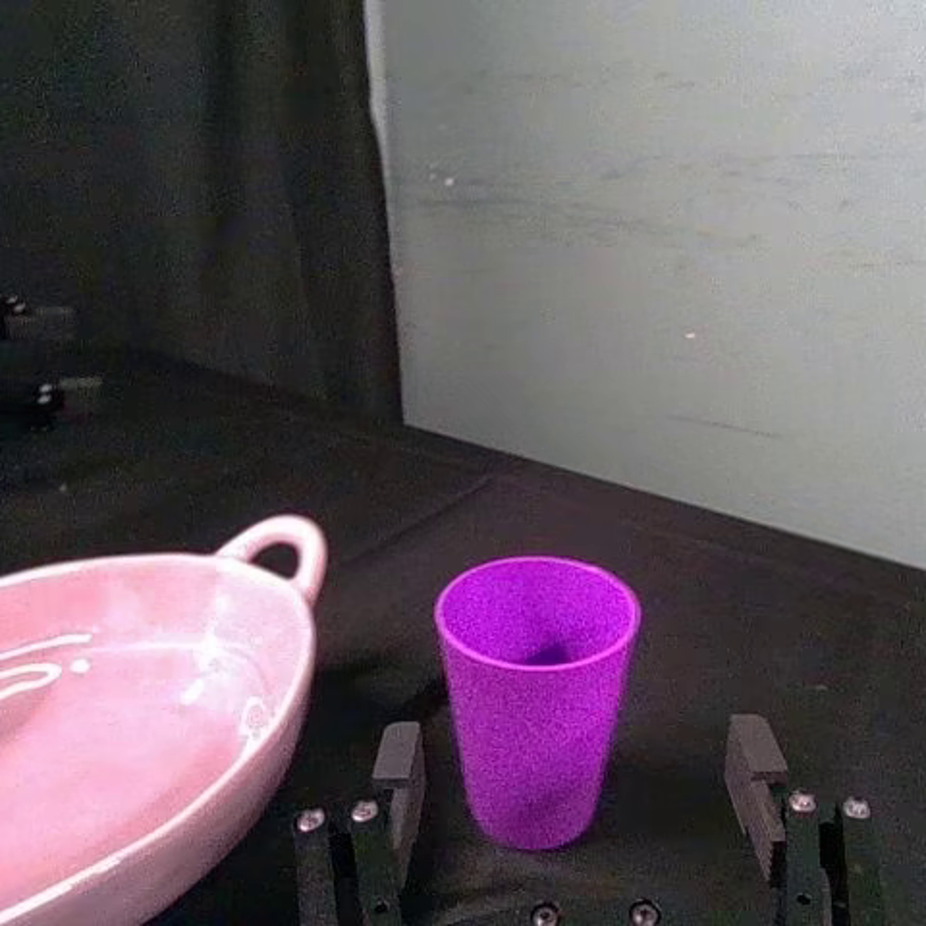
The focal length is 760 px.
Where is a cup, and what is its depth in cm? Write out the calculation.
Location: (535, 627)
Edges: (486, 833), (550, 559)
Size in the image = √((550 - 486)² + (833 - 559)²) = 281 px
Real size ≈ 9.6 cm
Depth = focal length × real size / size in the image = 760 × 9.6 / 281 = 26.0 cm
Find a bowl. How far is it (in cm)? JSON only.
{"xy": [107, 708], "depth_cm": 28.9}
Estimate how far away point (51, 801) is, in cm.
25.4
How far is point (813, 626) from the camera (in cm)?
37.9
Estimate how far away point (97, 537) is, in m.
0.452
